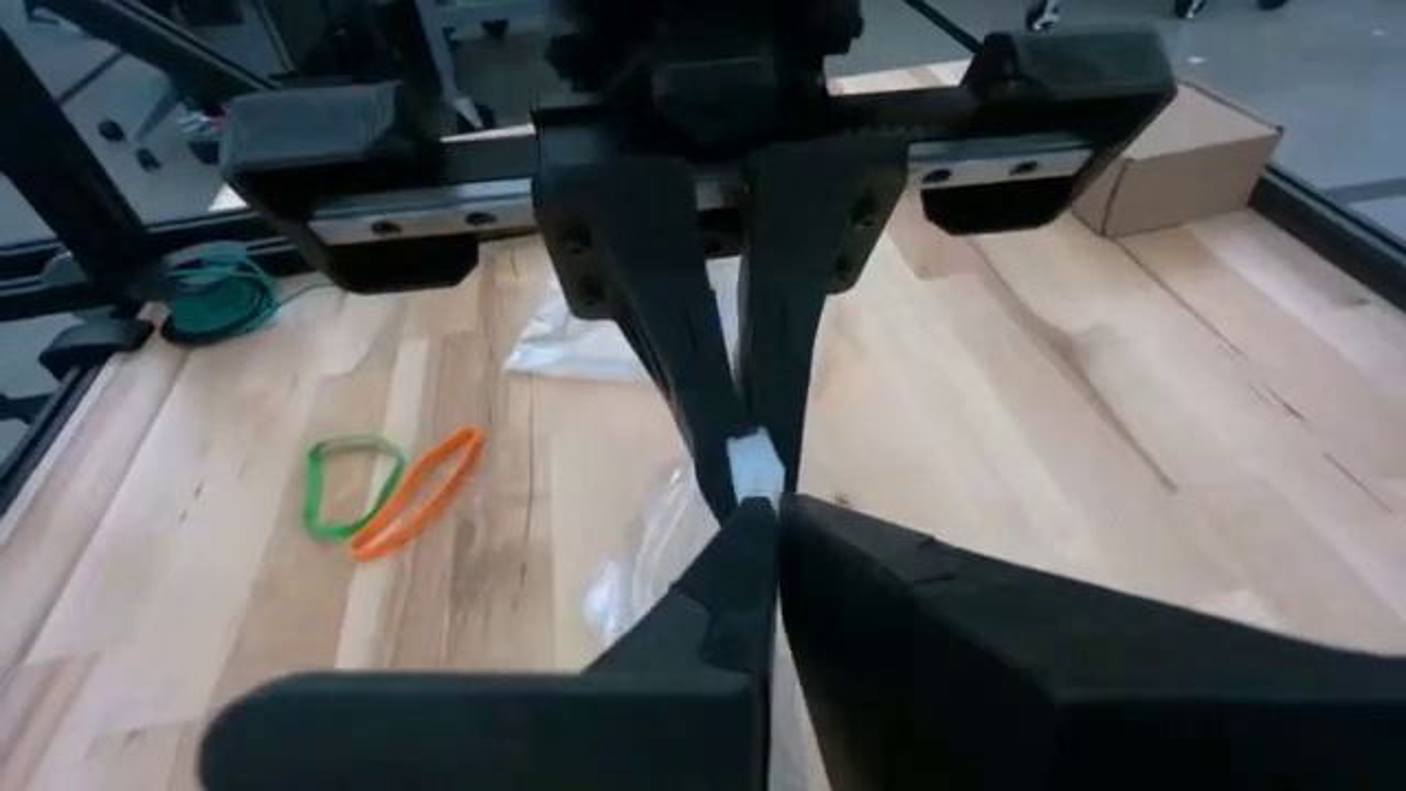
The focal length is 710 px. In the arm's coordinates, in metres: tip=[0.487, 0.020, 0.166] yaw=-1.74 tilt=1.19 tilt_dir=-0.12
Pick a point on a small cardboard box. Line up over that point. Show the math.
Small cardboard box: at (1183, 176)
Where the gripper would land: below the image
Offset right in the image ≈ 0.261 m
Offset up in the image ≈ 0.335 m
Image right, in the arm's axes = (cos(yaw), sin(yaw)) = (cos(-1.74), sin(-1.74)) = (-0.168, -0.986)
Image up, in the arm's axes = (-sin(yaw), cos(yaw)) = (0.986, -0.168)
Move = offset right × image right + offset up × image up = 0.261 × (-0.168, -0.986) + 0.335 × (0.986, -0.168) = (0.286, -0.314) m
New position = tip + move = (0.487, 0.020) + (0.286, -0.314) = (0.773, -0.294) m
Distance to move = √(0.286² + (-0.314)²) = 0.425 m
Already lined up (within 0.02 m)? 0.425 ≥ 0.02, so no
